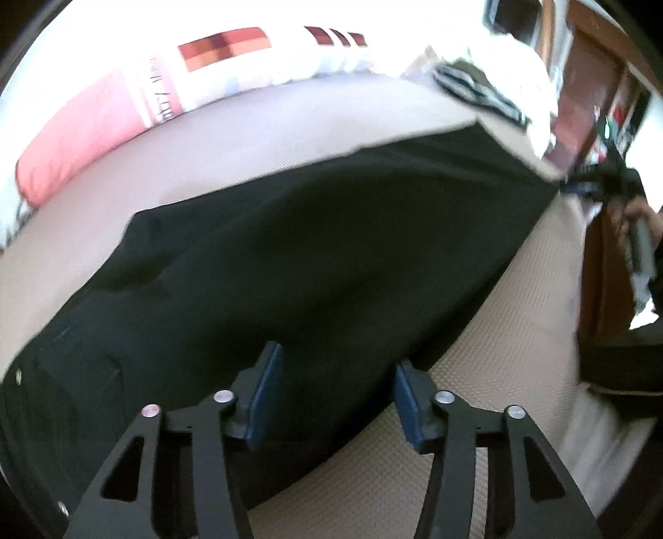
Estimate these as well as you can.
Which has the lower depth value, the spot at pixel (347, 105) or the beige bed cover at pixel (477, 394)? the beige bed cover at pixel (477, 394)
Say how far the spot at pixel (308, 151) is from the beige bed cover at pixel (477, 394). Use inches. about 11.4 inches
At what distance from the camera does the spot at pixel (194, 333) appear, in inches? about 5.0 inches
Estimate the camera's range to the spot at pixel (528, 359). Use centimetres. about 15.2 centimetres
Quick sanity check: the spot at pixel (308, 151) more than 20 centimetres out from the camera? yes
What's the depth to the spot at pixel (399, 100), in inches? about 15.8 inches
